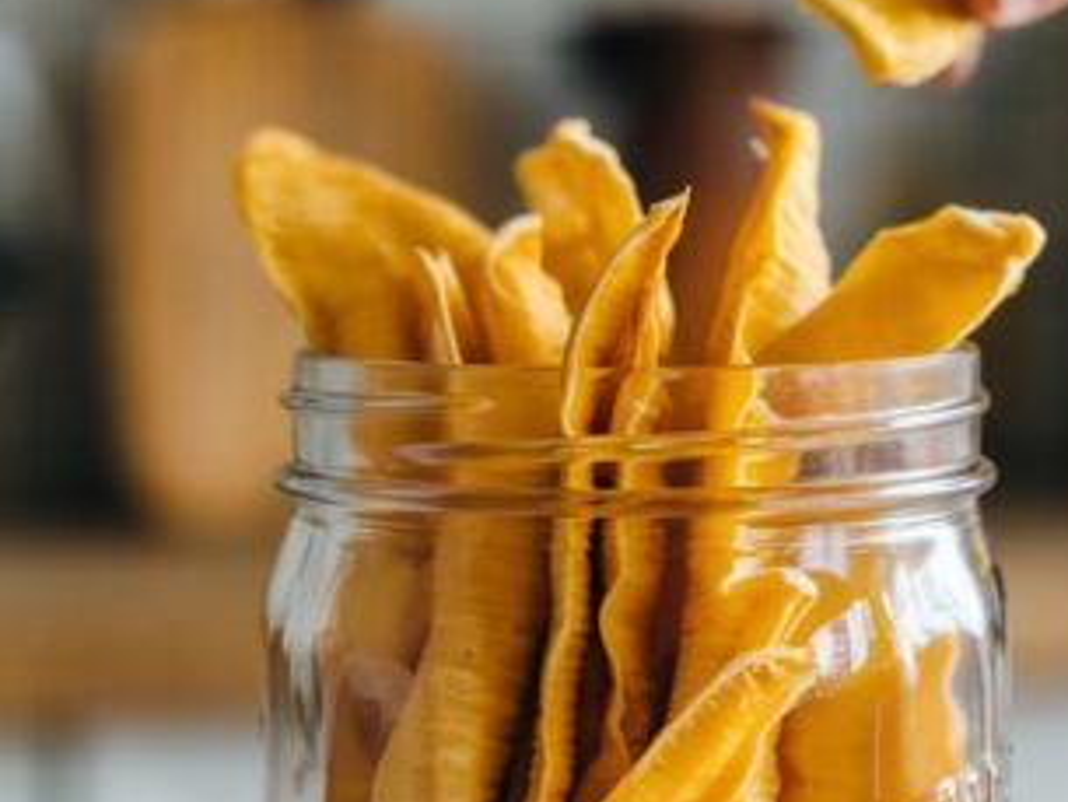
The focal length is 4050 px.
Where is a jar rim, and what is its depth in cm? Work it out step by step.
Pixel: (674, 450)
Edge pixels: (295, 436), (975, 436)
Size in pixels = 975 - 295 = 680 px
True size: about 8.6 cm
Depth = focal length * true size / size in pixels = 4050 * 8.6 / 680 = 51.2 cm
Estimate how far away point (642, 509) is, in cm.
51.0
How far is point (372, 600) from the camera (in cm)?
53.2
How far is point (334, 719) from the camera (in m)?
0.535
